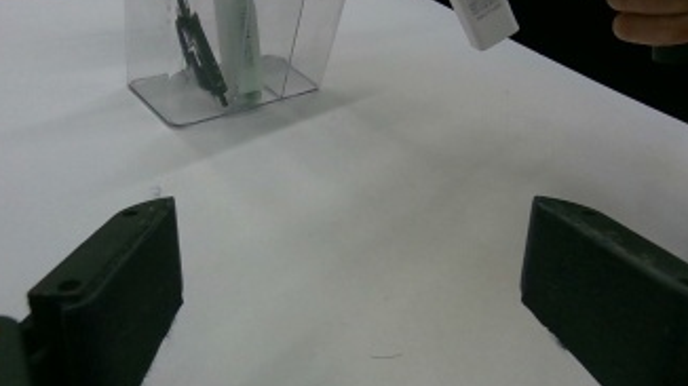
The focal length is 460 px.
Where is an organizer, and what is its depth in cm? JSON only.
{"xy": [233, 5], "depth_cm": 24.0}
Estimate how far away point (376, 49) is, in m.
0.435
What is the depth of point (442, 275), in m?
0.228
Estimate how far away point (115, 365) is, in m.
0.067
